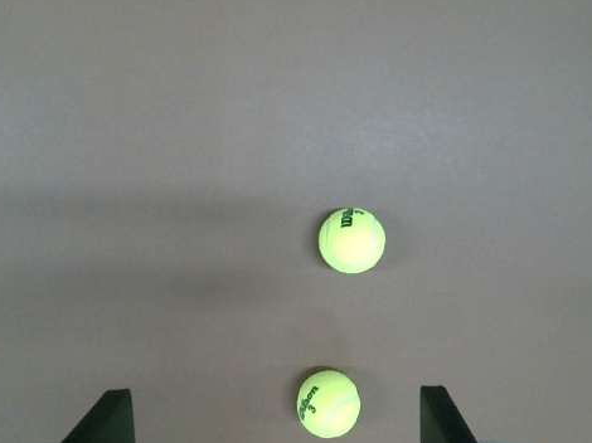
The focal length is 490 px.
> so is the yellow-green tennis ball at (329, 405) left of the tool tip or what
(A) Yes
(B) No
B
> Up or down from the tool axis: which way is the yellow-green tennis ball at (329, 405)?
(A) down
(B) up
A
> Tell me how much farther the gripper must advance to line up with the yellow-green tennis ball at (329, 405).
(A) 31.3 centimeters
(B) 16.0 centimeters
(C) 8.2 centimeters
A
